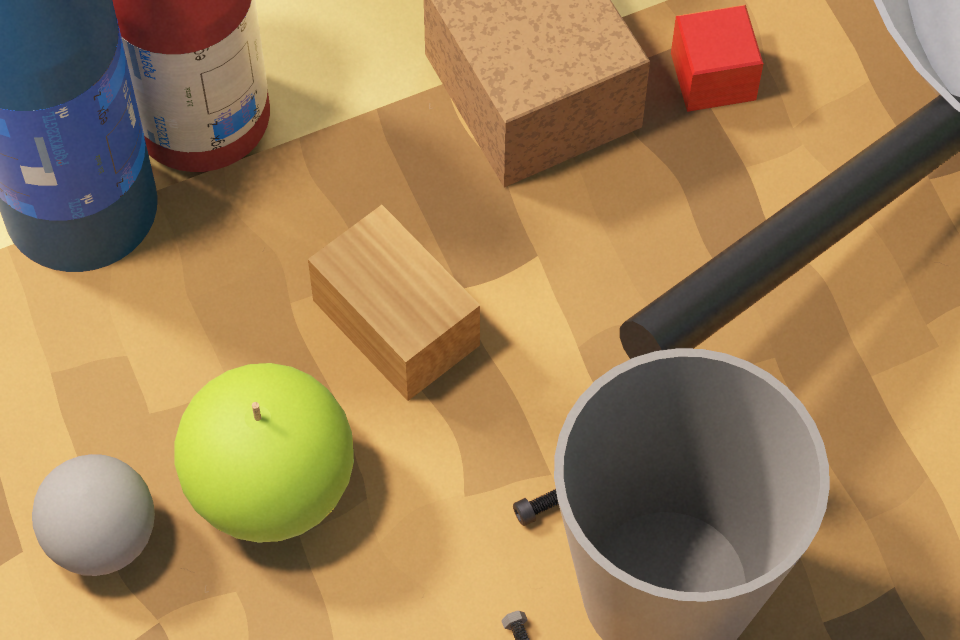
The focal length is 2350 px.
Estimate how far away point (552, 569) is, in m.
0.846
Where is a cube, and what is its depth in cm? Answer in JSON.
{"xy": [716, 58], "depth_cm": 91.2}
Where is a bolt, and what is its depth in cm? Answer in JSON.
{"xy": [534, 507], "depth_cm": 84.9}
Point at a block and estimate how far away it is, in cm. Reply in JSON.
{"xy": [395, 302], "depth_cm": 85.8}
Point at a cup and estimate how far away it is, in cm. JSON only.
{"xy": [687, 494], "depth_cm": 84.0}
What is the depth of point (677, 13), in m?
0.956
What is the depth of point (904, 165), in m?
0.866
